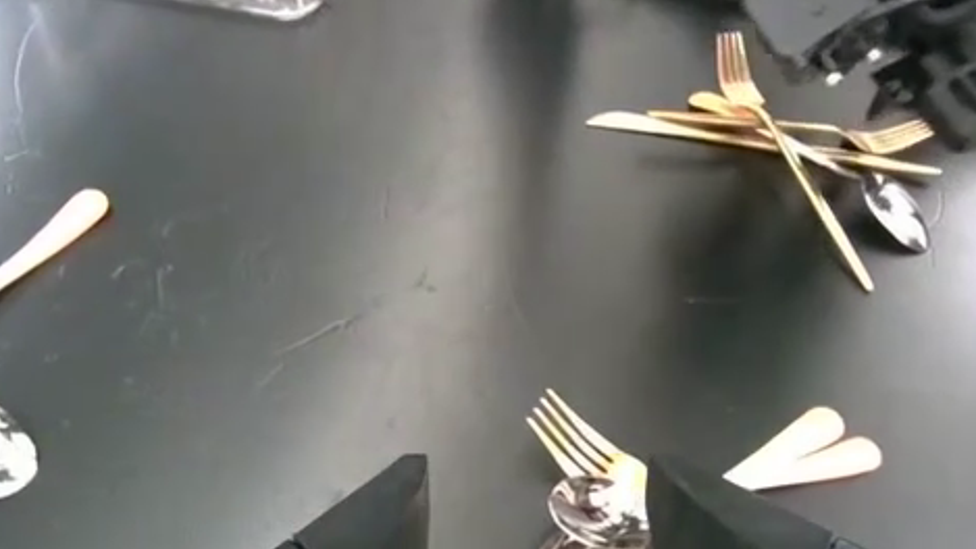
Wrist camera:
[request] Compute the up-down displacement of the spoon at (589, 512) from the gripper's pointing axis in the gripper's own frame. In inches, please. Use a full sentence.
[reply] According to the wrist camera, the spoon at (589, 512) sits relative to the claw's center line at 3 inches down.
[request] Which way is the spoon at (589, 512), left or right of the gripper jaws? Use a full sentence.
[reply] Relative to the gripper, the spoon at (589, 512) is on the right.
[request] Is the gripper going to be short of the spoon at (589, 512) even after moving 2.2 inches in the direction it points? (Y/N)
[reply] Y
